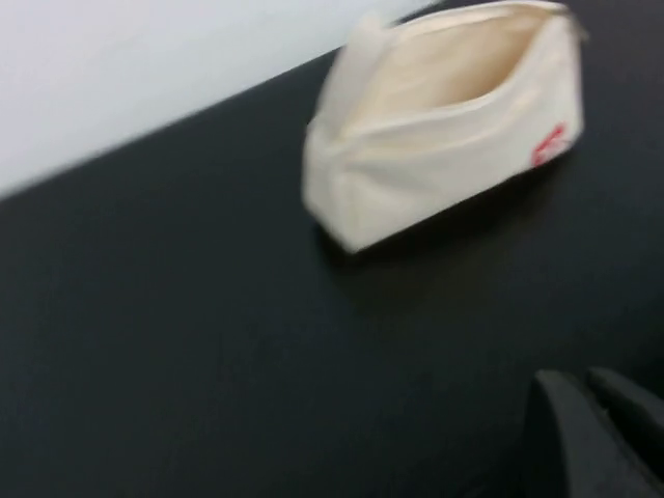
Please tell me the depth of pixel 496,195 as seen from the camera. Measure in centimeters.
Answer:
45.6
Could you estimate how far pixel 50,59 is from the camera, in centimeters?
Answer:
48.6
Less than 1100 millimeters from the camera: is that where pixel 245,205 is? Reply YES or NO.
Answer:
YES.
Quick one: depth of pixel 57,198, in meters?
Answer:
0.509
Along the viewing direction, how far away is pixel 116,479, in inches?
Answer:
13.9
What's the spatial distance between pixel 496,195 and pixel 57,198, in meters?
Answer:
0.344
